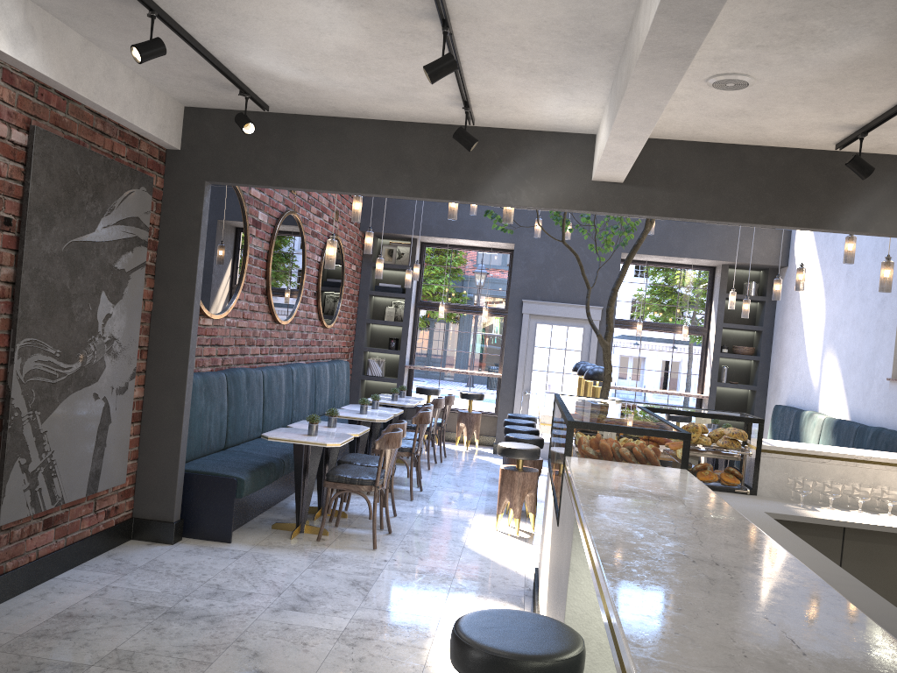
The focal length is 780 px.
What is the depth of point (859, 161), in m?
4.361
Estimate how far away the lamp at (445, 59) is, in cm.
345.2
